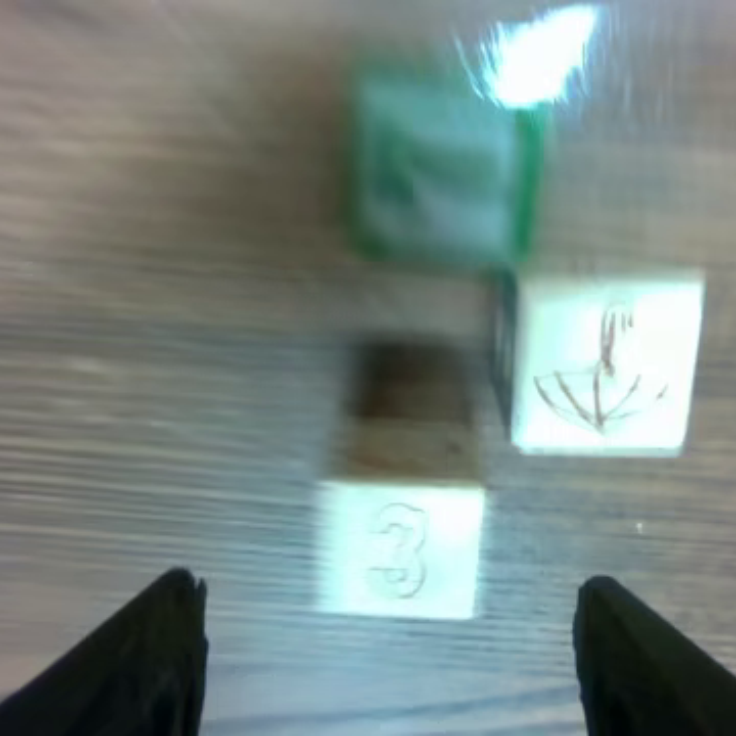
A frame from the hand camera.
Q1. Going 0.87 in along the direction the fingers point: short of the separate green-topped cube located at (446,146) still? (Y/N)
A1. Y

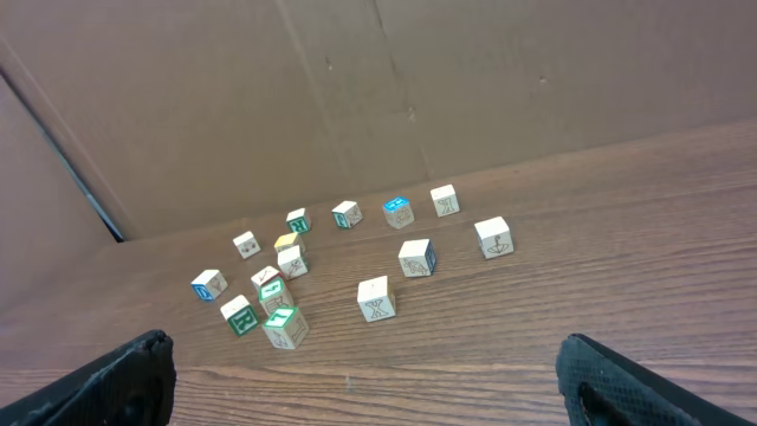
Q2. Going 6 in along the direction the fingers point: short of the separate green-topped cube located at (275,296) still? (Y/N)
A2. Y

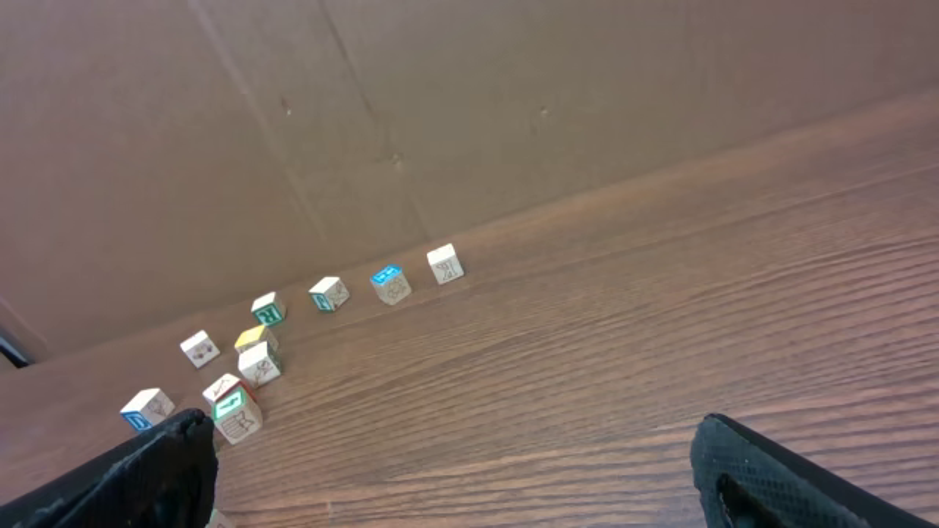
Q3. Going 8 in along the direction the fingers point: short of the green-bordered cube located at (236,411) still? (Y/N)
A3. Y

